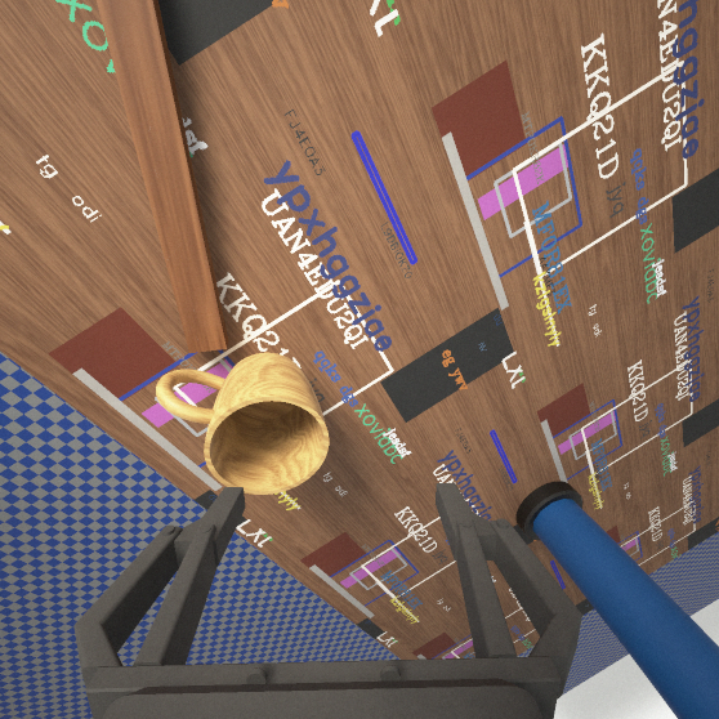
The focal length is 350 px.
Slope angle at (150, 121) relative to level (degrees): 0 deg
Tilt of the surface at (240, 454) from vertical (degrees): 3 deg
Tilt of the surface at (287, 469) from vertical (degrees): 1 deg
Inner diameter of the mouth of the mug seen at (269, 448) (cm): 7.3 cm
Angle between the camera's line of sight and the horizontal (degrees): 61 deg
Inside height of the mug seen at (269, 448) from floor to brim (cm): 8.0 cm
